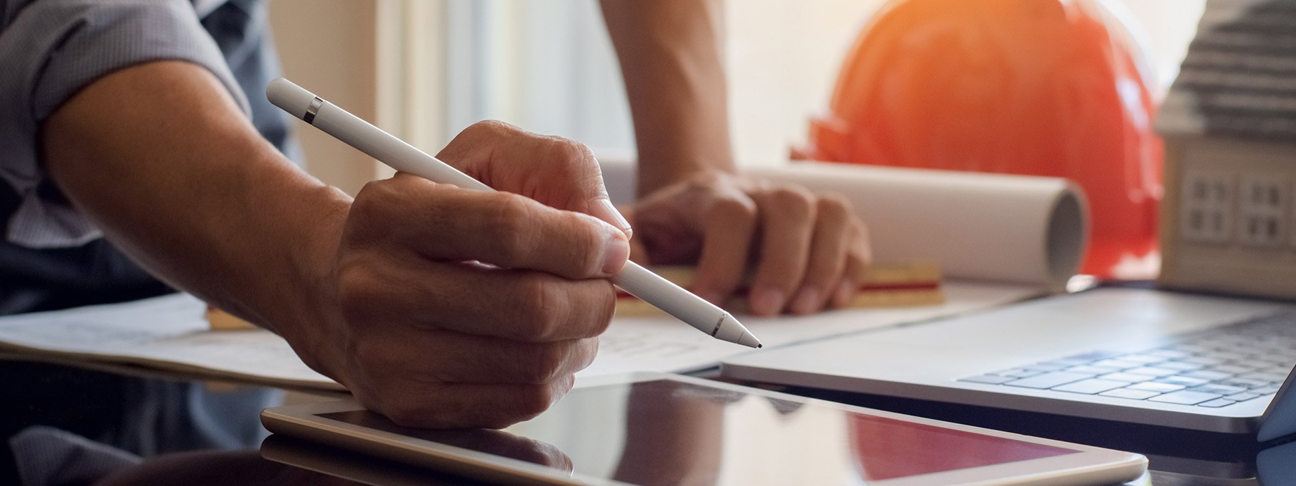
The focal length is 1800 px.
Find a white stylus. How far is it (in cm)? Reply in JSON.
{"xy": [449, 175], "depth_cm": 56.8}
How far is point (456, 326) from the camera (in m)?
0.57
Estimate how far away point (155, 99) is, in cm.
72.6
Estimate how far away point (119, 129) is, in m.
0.73
